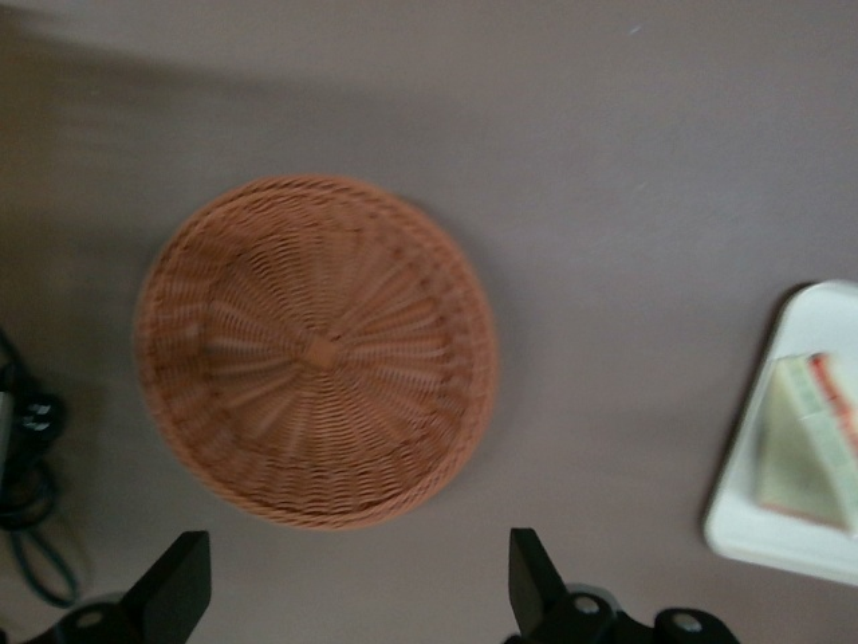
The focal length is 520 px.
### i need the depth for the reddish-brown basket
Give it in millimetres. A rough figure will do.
459mm.

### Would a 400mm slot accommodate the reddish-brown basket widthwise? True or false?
True.

